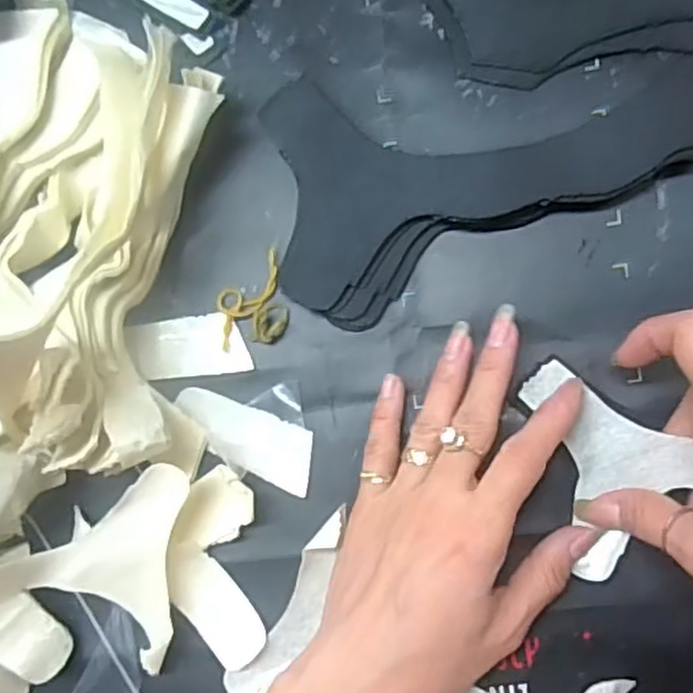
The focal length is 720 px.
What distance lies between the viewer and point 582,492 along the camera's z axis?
0.30 metres

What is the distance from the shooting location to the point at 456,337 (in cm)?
30.3

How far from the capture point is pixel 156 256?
331 millimetres

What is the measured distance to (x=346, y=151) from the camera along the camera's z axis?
0.32 meters

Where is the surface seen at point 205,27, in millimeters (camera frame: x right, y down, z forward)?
(-63, -146, 348)

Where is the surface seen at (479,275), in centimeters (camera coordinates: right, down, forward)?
(6.1, -3.1, 32.4)

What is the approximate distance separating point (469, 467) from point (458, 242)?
4.13 inches

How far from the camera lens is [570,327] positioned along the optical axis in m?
0.32

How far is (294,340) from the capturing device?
0.33 metres

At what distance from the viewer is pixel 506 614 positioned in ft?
0.91

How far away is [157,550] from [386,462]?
0.10 meters

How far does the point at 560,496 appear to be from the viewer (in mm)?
308

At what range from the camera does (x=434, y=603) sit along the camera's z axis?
0.872 ft

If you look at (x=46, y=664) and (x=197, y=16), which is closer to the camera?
(x=46, y=664)

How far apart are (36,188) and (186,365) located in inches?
3.89

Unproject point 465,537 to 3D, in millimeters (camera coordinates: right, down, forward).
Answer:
(45, 72, 265)

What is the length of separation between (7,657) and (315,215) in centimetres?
22.7

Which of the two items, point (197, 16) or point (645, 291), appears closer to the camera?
point (645, 291)

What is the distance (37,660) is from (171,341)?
14.8 centimetres

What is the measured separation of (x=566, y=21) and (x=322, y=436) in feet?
0.71
